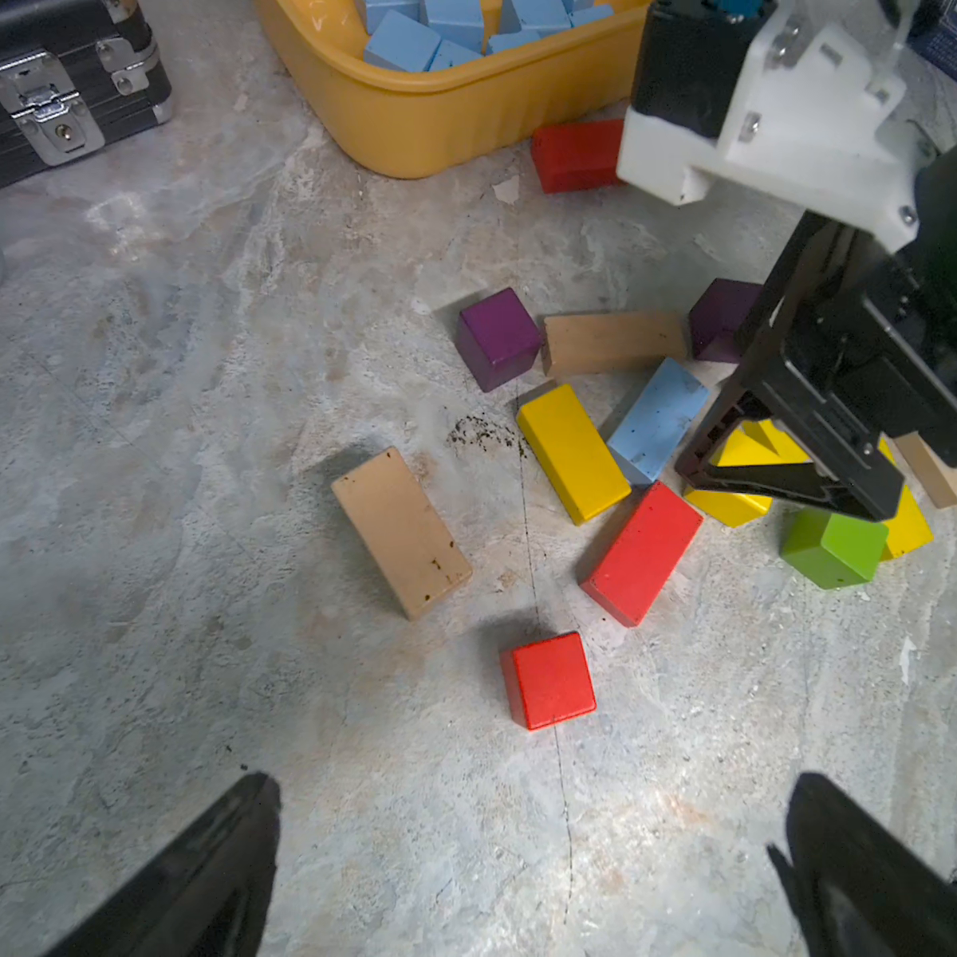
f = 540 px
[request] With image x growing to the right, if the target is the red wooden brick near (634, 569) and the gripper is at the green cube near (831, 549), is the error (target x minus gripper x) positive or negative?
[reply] negative
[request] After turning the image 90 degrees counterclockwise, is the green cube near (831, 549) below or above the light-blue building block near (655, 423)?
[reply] above
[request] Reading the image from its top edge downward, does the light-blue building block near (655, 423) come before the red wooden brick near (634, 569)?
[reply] yes
